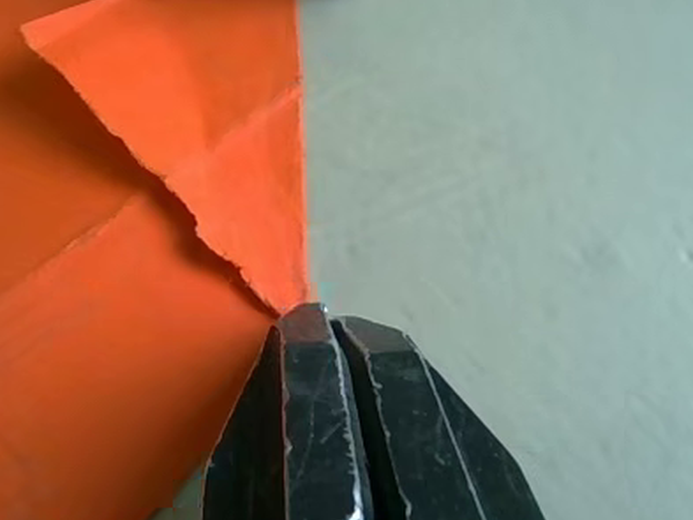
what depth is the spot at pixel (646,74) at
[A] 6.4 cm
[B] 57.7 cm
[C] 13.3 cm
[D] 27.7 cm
[C] 13.3 cm
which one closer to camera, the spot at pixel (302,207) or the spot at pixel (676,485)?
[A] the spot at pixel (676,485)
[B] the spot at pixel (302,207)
[A] the spot at pixel (676,485)
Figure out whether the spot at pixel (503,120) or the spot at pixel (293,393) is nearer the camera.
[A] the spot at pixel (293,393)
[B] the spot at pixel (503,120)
[A] the spot at pixel (293,393)
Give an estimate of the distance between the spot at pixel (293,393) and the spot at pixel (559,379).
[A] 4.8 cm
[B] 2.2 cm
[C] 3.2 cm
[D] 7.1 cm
[A] 4.8 cm
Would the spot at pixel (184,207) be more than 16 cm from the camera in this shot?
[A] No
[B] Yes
[A] No
